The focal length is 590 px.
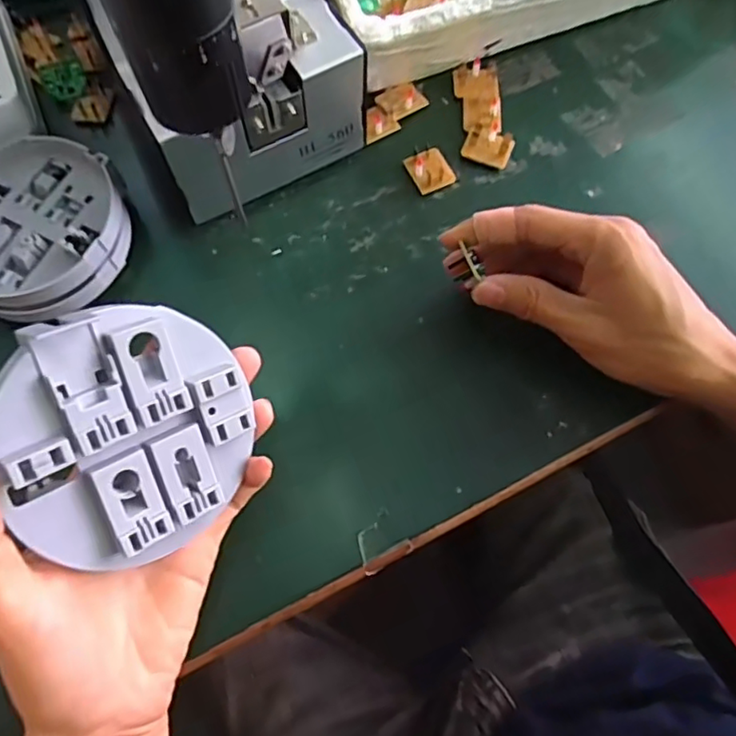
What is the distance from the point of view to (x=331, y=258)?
1.195 feet

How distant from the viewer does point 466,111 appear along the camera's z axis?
401mm

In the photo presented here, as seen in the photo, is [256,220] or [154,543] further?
[256,220]

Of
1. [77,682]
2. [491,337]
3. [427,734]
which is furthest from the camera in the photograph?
[427,734]

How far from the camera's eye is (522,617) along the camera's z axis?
1.612 feet

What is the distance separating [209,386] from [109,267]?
0.14 m

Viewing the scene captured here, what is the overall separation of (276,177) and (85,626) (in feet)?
0.87

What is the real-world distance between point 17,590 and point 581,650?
418mm

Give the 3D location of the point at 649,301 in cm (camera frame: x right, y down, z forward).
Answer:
(13.2, -3.1, 28.1)

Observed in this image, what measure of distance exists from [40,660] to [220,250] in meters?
0.24

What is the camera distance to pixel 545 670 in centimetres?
46.0

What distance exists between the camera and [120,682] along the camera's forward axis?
0.780ft

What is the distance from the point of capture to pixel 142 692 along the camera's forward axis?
0.802ft

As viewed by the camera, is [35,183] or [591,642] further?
[591,642]

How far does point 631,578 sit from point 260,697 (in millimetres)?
321

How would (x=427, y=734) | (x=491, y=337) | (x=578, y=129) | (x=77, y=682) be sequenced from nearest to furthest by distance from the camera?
(x=77, y=682)
(x=491, y=337)
(x=578, y=129)
(x=427, y=734)

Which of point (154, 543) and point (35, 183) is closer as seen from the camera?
point (154, 543)

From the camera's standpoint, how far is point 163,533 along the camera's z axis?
0.774 feet

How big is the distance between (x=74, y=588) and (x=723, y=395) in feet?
0.98

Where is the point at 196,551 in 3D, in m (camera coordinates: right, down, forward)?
(-0.079, 0.084, 0.271)

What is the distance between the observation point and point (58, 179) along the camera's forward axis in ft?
1.15

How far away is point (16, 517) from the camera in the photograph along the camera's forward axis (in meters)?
0.21

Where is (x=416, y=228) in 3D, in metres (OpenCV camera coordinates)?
(0.030, -0.087, 0.371)
